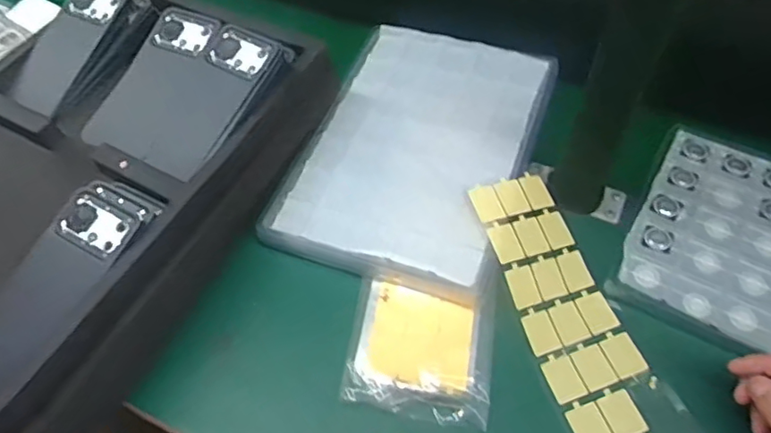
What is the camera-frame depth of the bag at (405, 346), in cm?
48.7
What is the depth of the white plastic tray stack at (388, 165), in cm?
60.1
